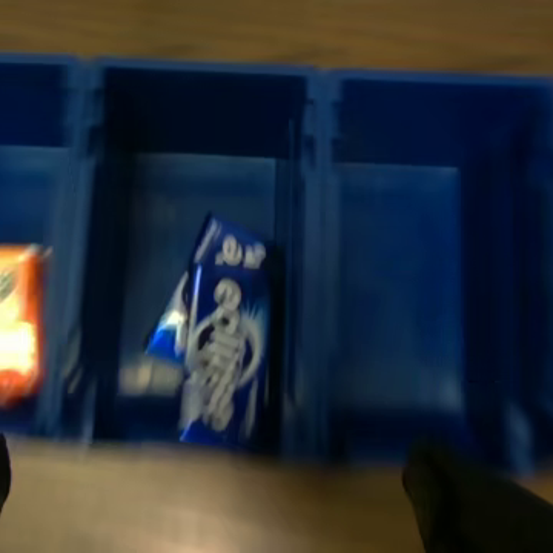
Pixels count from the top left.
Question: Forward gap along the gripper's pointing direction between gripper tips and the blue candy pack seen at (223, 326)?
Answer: 12.9 cm

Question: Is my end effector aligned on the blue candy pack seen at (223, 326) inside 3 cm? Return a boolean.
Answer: false

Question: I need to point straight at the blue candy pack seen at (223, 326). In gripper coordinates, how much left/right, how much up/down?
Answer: right by 0.3 cm, then down by 5.9 cm

